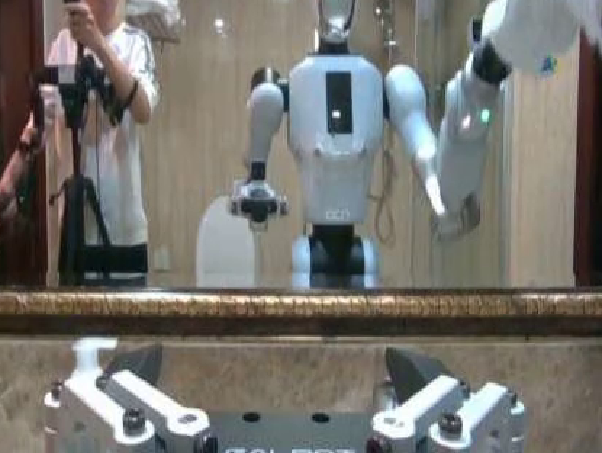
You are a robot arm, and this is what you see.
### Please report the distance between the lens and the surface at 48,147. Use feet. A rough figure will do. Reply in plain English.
6 ft.

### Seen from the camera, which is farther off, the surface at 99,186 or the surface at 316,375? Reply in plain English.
The surface at 99,186 is deeper.

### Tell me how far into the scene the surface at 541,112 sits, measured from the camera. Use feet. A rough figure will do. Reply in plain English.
That's 7 ft.

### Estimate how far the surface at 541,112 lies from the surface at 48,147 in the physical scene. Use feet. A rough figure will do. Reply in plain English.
My estimate is 7 ft.

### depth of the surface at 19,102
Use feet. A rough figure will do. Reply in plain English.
I'd estimate 6 ft.

